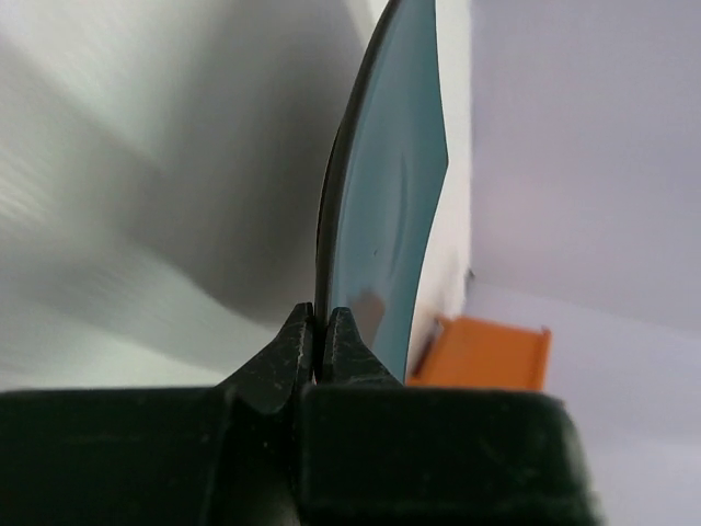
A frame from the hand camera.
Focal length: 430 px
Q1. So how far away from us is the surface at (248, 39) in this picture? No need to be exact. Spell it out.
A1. Seventeen centimetres.

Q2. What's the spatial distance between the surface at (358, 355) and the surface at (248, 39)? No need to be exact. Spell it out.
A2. Fourteen centimetres.

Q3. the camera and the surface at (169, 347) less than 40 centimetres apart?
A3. Yes.

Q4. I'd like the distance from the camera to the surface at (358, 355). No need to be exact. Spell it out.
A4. Ten centimetres.

